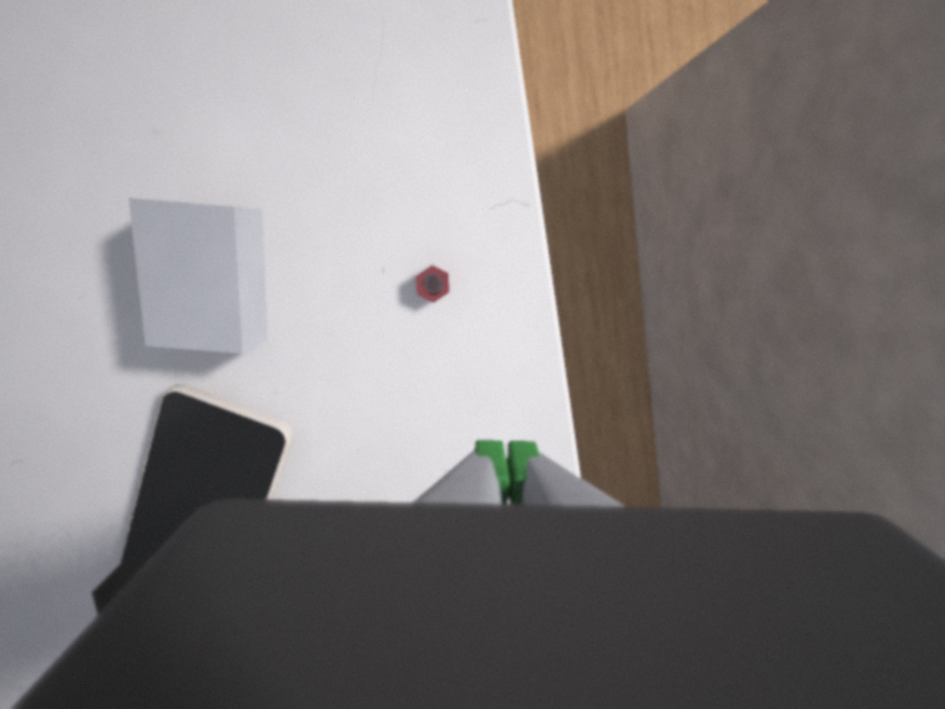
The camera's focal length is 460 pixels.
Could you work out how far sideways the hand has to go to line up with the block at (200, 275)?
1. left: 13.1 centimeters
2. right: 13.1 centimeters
1
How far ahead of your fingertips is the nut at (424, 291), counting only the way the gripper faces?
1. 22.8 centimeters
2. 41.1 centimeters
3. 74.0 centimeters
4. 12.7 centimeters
4
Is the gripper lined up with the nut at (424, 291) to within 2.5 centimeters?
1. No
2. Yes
1
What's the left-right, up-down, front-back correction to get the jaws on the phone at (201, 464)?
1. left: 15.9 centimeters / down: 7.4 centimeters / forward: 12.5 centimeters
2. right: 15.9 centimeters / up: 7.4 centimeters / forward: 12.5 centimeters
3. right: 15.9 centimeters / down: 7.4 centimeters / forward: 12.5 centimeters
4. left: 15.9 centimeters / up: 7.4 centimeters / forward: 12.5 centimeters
1
